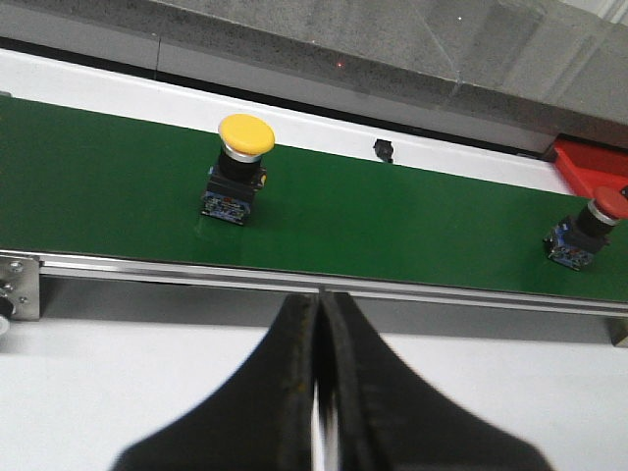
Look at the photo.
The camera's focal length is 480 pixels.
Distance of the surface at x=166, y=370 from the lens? It's about 33.8 cm away.
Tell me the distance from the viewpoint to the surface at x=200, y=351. It's 35.6 cm away.
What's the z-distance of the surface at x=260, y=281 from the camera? The depth is 34.4 cm.
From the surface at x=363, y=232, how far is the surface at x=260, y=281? I get 10.2 cm.
